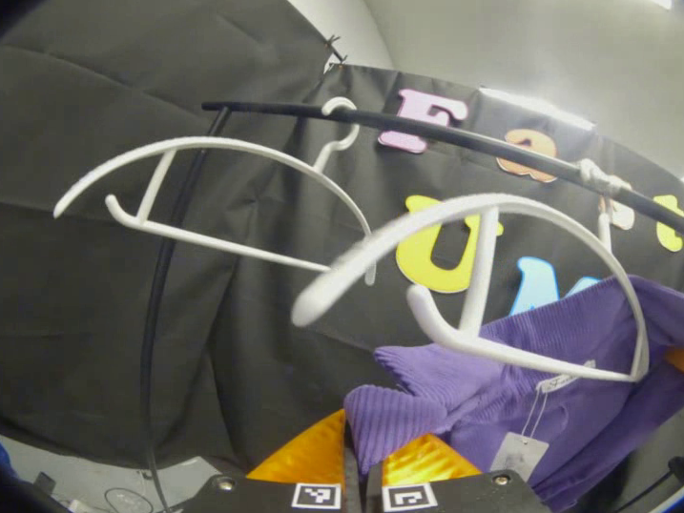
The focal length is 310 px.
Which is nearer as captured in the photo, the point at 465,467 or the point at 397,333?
the point at 465,467

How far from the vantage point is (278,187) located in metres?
1.013

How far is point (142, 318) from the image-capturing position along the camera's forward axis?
0.738 meters

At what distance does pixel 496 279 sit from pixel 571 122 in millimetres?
872

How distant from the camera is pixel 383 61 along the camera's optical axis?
2.344 m

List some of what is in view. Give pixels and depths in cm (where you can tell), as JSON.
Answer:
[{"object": "white hanger", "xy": [480, 276]}, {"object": "black upright pole", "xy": [154, 307], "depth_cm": 40.9}, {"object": "purple ribbed sweater", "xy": [583, 425]}, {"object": "black rail", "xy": [533, 158], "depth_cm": 20.6}]

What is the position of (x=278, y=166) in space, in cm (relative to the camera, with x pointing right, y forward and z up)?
(-23.3, 103.5, 36.7)

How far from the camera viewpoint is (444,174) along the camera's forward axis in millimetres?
977

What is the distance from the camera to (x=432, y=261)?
3.059ft

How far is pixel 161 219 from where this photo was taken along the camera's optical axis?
2.458 feet

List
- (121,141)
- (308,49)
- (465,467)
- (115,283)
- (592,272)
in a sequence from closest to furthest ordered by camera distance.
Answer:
(465,467), (121,141), (115,283), (592,272), (308,49)

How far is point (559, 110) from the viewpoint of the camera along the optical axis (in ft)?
7.351

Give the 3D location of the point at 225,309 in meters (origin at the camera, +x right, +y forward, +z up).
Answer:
(-0.389, 0.948, -0.200)

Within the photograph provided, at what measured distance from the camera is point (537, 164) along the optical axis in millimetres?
207

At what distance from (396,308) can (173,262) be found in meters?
0.677

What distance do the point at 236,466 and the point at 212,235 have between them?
100.0 cm

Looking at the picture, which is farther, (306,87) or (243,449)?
(306,87)

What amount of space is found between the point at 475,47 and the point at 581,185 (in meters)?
2.898
